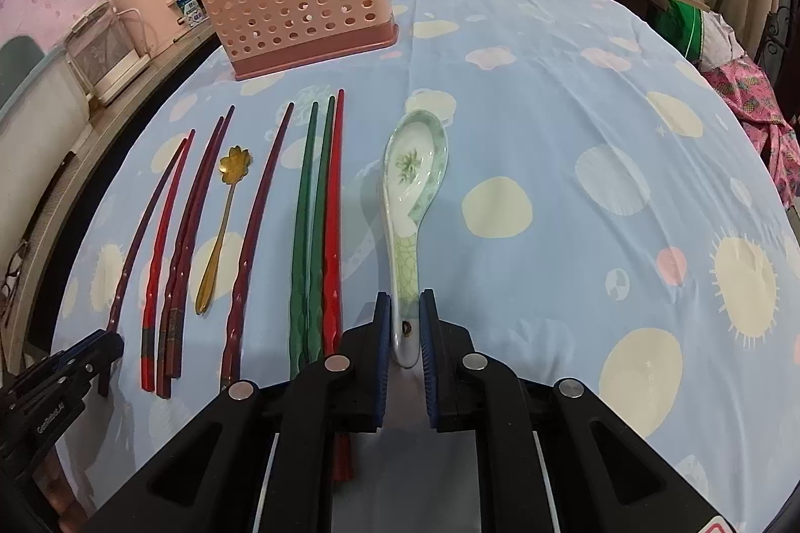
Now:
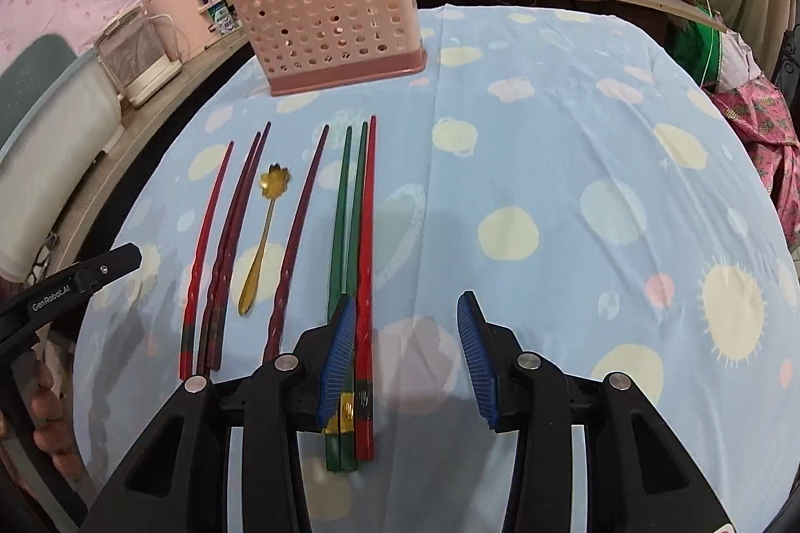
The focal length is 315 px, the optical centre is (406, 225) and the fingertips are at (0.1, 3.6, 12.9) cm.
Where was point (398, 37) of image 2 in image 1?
[367, 9]
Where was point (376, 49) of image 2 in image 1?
[344, 22]
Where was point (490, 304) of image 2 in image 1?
[480, 289]
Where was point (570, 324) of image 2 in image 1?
[576, 308]
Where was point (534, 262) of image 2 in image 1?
[529, 239]
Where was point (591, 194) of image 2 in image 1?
[586, 162]
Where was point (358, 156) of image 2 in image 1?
[324, 131]
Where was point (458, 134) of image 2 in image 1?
[435, 104]
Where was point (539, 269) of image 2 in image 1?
[535, 246]
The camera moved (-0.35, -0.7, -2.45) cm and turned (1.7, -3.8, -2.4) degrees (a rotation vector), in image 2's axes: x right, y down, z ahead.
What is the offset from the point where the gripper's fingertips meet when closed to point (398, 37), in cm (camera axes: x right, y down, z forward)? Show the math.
Match in image 1: (367, 9)
Lens distortion: too large to triangulate
Estimated depth ≈ 26.5 cm
Right of the camera ≈ -0.8 cm
Down from the camera ≈ -18.2 cm
From the fingertips = (right, down, depth) - fingertips = (-0.8, -18.2, 26.5) - (0.1, 3.6, 12.9) = (-0.9, -21.8, 13.6) cm
Would closing now pinch that exact spot? no
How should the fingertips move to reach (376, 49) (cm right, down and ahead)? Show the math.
Match in image 1: (344, 22)
Lens distortion: too large to triangulate
Estimated depth ≈ 27.5 cm
Right of the camera ≈ -3.0 cm
Down from the camera ≈ -17.4 cm
From the fingertips = (right, down, depth) - fingertips = (-3.0, -17.4, 27.5) - (0.1, 3.6, 12.9) = (-3.1, -21.0, 14.6) cm
Would closing now pinch that exact spot? no
